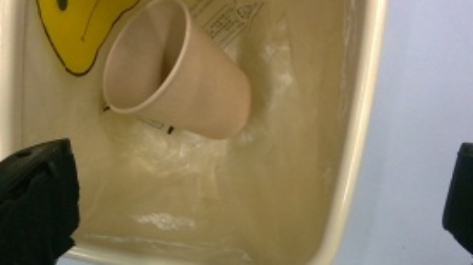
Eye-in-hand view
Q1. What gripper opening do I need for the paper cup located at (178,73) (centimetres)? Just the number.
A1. 6.3

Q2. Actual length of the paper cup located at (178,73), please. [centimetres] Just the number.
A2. 9.5

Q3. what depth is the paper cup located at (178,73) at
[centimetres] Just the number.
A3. 19.7

